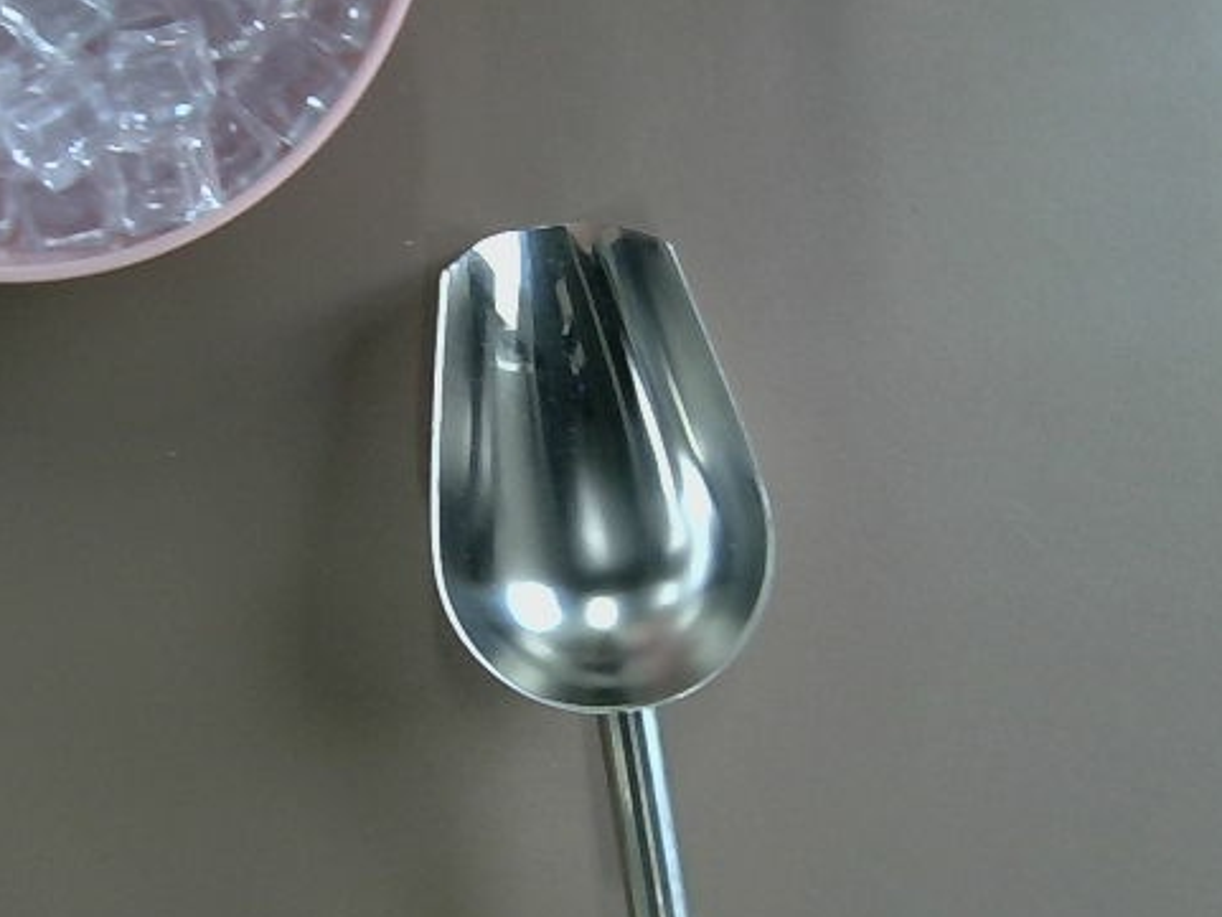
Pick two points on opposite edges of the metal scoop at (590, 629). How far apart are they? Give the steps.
Real size ~ 8.5 cm
Edges: (456, 629), (750, 629)
Apparent size = 750 - 456 = 294 px
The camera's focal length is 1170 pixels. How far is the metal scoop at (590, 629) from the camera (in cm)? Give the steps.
Distance from the camera = focal length * real size / apparent size = 1170 * 8.5 / 294 = 33.8 cm
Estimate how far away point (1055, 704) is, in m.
0.39
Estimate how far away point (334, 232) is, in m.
0.37
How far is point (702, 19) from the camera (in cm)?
36.6
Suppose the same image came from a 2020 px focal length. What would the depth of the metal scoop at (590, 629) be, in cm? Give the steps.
Distance from the camera = focal length * real size / apparent size = 2020 * 8.5 / 294 = 58.4 cm
